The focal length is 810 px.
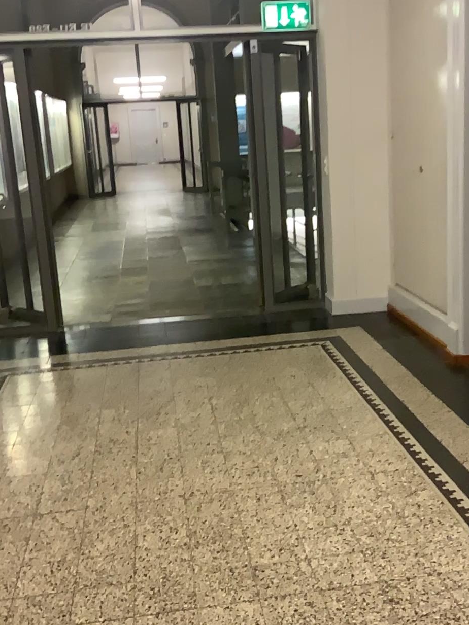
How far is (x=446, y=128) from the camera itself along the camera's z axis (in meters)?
4.59

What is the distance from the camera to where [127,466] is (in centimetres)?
369

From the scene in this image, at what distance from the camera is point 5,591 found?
2.76 m

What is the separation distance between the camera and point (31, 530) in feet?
10.4

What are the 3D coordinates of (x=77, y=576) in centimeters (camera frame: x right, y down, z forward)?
(-53, 90, 281)

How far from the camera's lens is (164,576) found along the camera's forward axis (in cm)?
278

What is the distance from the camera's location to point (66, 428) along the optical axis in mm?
4201

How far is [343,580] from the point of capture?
105 inches

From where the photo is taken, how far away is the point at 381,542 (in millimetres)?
2895

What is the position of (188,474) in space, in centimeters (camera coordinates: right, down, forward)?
(-20, 71, 358)

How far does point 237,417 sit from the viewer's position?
4.22 m
